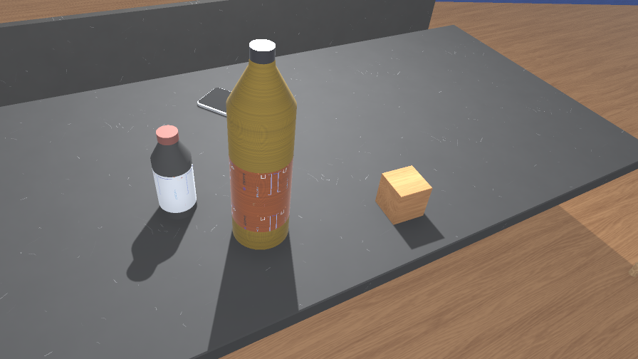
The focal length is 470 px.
Out of the spot at pixel [197, 150] and the block located at [403, 194], the one further from the camera is the spot at pixel [197, 150].
In this image, the depth of the bottle located at [173, 174] is roughly 67.5 cm.
Depth comparison of the spot at pixel [169, 208] and the spot at pixel [584, 240]: the farther is the spot at pixel [584, 240].
